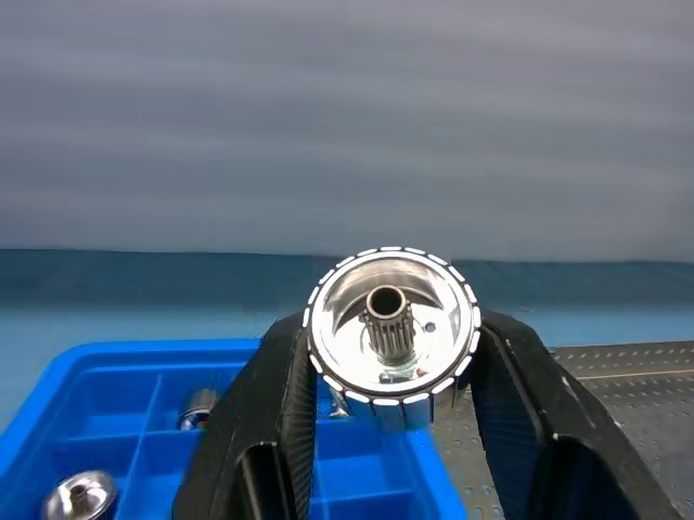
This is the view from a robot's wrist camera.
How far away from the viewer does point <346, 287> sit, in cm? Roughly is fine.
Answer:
About 10 cm.
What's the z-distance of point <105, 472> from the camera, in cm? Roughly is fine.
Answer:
About 25 cm.
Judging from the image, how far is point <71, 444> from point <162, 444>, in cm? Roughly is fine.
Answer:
About 5 cm.
